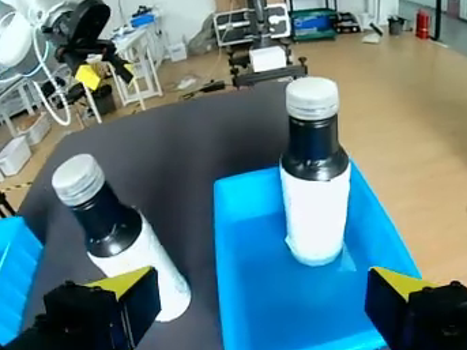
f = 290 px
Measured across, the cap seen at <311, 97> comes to 3.8 centimetres.
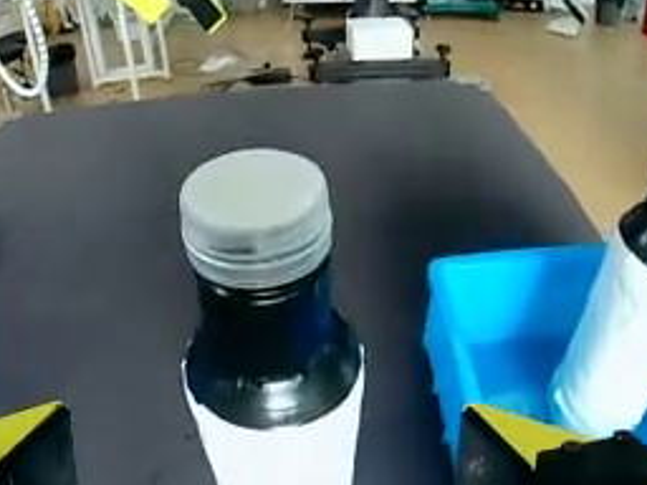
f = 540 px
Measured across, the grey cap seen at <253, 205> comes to 3.8 centimetres.
